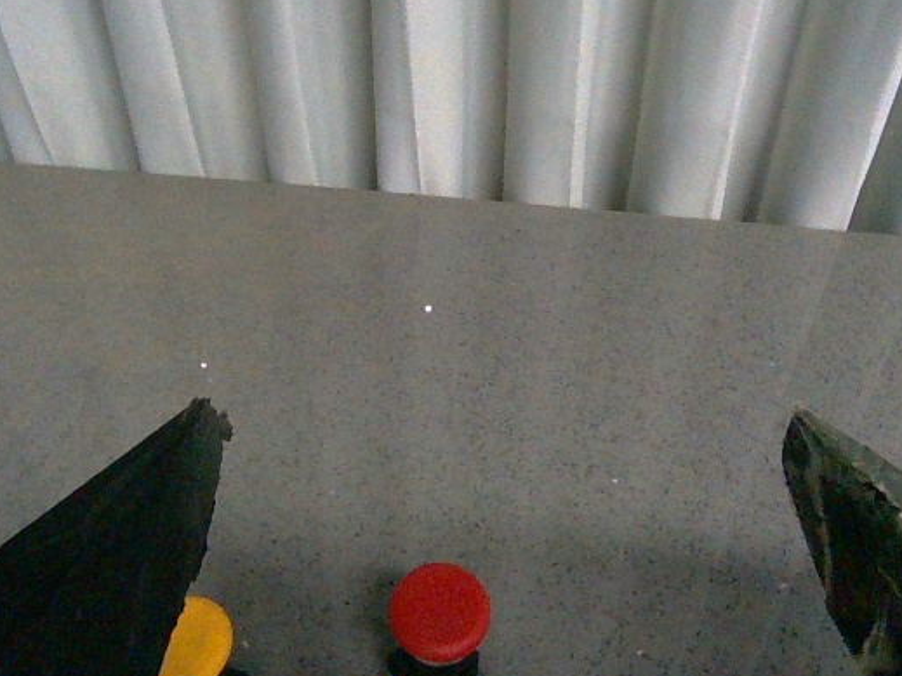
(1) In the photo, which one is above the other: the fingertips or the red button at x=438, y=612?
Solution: the fingertips
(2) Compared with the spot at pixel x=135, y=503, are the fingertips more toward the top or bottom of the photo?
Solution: top
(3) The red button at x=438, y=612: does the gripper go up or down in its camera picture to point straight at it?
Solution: down
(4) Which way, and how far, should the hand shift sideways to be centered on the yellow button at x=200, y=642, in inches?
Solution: 4 left
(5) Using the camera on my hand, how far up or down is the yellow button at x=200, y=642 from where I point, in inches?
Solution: 7 down
